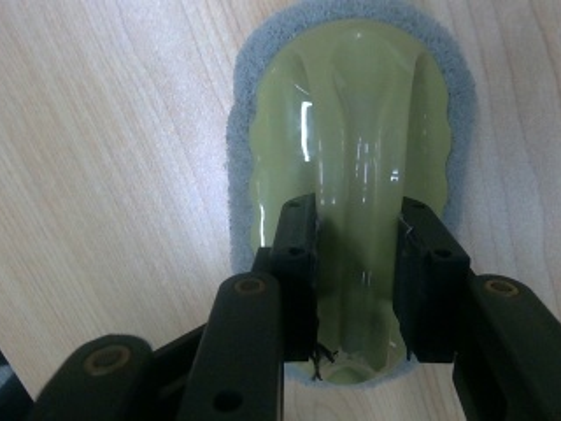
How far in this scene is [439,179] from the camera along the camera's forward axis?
111 mm

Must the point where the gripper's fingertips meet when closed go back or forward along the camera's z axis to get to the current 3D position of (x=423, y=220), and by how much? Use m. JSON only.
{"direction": "back", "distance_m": 0.024}

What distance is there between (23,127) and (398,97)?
0.458ft

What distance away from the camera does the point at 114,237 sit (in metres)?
0.161

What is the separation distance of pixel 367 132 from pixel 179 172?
0.087 meters

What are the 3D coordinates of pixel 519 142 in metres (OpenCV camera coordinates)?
(0.090, -0.025, 0.135)

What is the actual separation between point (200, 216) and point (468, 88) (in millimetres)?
112

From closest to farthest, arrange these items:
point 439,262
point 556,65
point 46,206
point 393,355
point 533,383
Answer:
point 533,383, point 439,262, point 393,355, point 556,65, point 46,206

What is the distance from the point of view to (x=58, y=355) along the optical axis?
0.590ft

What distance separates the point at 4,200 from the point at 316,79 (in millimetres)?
141

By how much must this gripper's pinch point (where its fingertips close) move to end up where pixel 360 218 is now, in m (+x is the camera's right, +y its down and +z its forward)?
(0.000, -0.005, -0.022)

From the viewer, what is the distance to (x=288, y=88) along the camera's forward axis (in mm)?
92

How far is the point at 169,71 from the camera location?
0.460 feet

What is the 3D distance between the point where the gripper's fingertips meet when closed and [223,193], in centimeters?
5.9

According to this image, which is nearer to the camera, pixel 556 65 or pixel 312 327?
pixel 312 327

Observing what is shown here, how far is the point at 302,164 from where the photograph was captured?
95 mm

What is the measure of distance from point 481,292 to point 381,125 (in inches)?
1.65

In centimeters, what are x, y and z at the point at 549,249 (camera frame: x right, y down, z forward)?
(11.0, 1.6, 14.5)

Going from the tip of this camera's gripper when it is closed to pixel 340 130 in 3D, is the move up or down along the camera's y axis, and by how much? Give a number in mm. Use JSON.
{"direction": "up", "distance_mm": 25}

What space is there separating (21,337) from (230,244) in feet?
0.346

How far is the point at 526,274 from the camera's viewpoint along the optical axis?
14.9cm

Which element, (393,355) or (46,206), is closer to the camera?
(393,355)

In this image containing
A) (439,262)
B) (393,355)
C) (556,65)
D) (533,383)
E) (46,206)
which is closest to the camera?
(533,383)

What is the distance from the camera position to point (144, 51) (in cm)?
13.9

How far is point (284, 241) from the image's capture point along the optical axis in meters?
0.080

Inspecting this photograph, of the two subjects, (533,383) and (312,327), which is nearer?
(533,383)

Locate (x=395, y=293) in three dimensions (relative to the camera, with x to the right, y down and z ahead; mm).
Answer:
(28, 20, 90)
